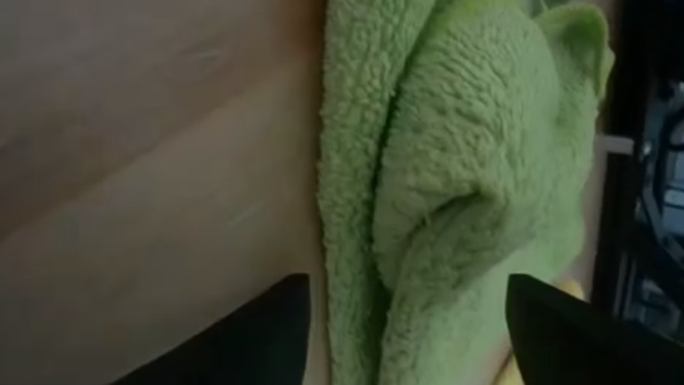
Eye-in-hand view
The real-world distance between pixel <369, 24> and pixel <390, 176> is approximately 1.1 inches.
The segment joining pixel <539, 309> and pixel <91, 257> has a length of 2.9 inches.
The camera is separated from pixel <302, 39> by 3.4 inches.
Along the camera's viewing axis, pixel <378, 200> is 3.7 inches out.
